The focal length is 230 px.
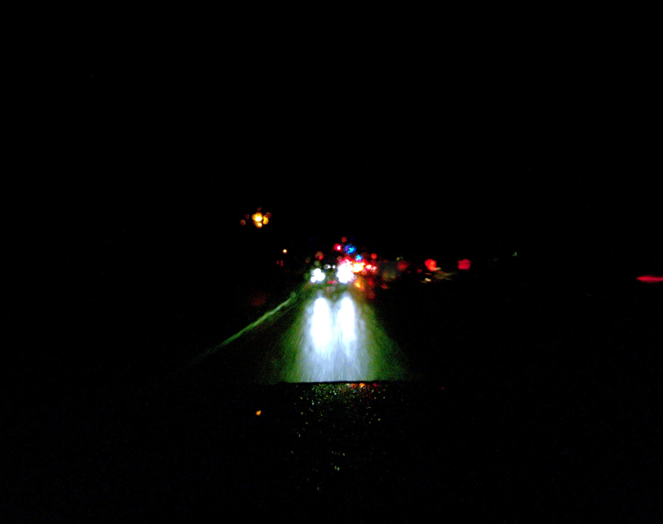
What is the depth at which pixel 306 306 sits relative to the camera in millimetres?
9216

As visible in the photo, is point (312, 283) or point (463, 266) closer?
point (463, 266)

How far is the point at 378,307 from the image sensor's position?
28.2 ft

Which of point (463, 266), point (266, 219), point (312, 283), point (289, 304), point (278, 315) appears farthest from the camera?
point (266, 219)

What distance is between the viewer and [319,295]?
39.4 ft

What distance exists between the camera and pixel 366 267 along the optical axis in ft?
87.9

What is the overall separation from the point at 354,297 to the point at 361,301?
116cm

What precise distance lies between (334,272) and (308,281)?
17.1 feet

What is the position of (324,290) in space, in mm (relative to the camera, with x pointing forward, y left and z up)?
(13278, 457, -1482)

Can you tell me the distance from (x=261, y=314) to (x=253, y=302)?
9.15 feet

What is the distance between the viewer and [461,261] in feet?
38.9

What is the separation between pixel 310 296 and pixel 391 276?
15.6 metres

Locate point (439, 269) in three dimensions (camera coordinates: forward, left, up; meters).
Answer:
(12.05, -5.50, -0.23)

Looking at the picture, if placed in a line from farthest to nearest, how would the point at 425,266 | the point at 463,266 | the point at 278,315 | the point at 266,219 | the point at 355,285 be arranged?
1. the point at 266,219
2. the point at 355,285
3. the point at 425,266
4. the point at 463,266
5. the point at 278,315

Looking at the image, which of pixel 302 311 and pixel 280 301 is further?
pixel 280 301

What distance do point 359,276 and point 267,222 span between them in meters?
11.6

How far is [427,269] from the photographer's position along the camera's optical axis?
42.4 feet

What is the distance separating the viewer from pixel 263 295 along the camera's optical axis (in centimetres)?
1180

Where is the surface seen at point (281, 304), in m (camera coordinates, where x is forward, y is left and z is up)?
(8.94, 1.98, -1.54)

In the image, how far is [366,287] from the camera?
49.5 feet

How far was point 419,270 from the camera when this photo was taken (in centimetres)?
1421

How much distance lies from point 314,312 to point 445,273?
7.64 m

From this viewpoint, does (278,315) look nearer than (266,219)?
Yes
